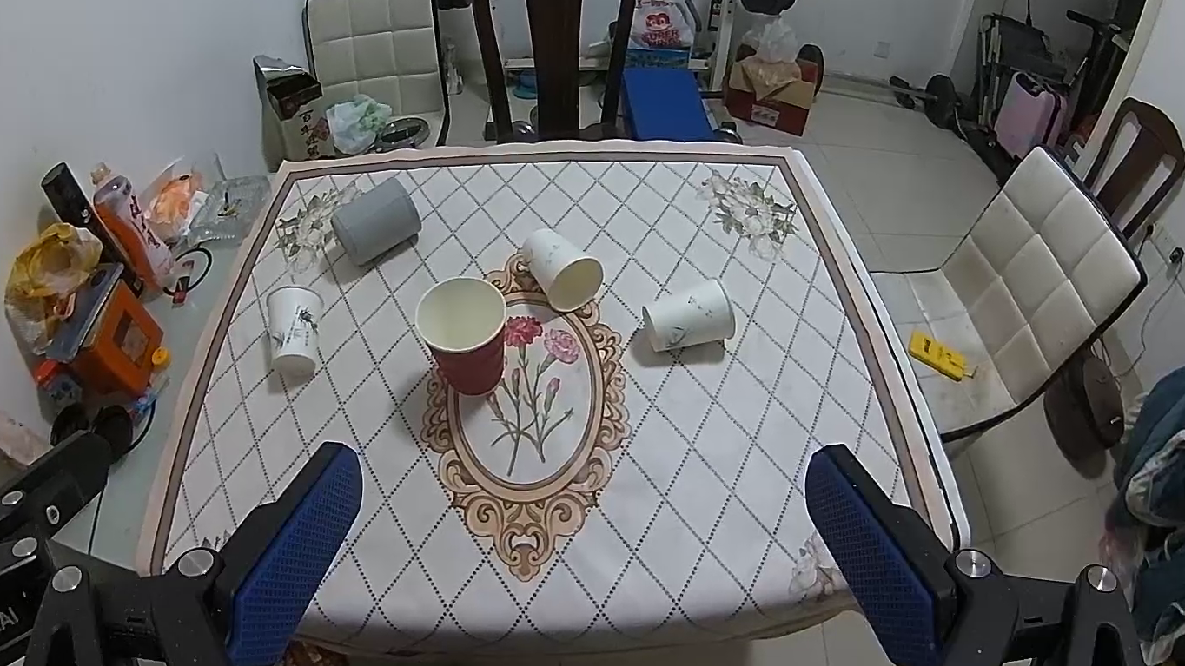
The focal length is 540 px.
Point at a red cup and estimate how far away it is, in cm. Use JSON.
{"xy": [461, 336], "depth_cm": 48.6}
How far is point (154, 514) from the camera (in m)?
0.43
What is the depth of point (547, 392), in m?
0.56
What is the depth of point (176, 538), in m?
0.42
